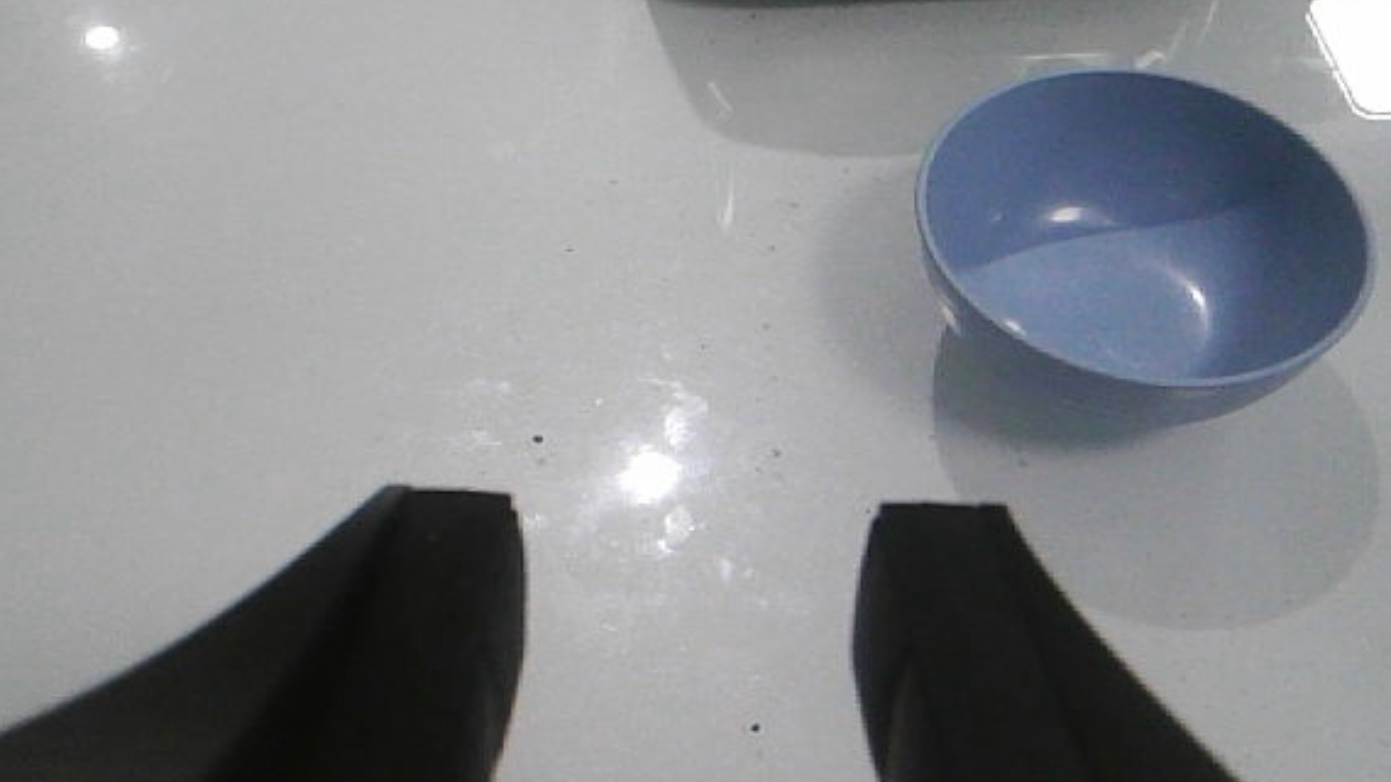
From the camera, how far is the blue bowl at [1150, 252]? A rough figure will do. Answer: 43 cm.
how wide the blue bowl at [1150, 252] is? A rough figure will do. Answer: 13 cm.
